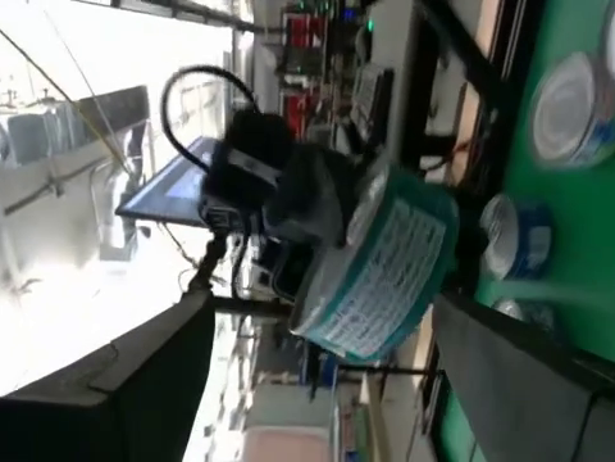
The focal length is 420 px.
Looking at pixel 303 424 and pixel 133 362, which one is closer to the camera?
pixel 133 362

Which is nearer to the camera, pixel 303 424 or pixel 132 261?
pixel 132 261

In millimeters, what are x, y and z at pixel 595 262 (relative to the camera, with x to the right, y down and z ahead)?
(220, 24, 325)

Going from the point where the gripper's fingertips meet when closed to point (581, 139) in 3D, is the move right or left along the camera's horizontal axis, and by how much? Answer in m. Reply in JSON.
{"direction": "right", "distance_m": 0.189}

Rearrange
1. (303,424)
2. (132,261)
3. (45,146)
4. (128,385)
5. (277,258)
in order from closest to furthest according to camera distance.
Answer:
(128,385)
(277,258)
(45,146)
(132,261)
(303,424)

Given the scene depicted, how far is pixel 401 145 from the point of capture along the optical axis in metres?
0.790

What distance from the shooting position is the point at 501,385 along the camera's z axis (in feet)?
0.258

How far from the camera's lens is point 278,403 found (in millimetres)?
4921

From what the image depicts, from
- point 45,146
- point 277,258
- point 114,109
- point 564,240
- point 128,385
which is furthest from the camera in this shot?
point 114,109

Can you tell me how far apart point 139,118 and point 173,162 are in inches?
122.01

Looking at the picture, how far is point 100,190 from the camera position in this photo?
12.389 feet

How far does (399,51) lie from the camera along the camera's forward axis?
807mm

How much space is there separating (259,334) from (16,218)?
242.5 centimetres

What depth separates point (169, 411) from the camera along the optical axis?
7.4 cm

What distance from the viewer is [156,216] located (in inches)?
35.90

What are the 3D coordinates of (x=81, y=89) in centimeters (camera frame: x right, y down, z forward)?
(-178.0, -111.4, 317.2)

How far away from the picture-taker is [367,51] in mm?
1162

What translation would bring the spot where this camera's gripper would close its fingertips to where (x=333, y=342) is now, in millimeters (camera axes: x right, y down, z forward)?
(5, 23, 51)

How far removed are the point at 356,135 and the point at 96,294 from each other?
353.7 centimetres

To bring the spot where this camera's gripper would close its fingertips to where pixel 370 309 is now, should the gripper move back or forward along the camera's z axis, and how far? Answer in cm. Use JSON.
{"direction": "forward", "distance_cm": 4.2}

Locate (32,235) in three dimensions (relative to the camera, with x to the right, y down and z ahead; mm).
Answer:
(-2086, 34, 3031)

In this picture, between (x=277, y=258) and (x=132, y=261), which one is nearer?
(x=277, y=258)

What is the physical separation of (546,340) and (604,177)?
30.8cm

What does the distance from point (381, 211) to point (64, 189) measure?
3.839 meters

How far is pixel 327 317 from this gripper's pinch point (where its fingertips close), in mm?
47

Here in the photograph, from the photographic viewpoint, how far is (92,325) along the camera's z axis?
371.2 centimetres

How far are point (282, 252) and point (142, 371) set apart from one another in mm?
233
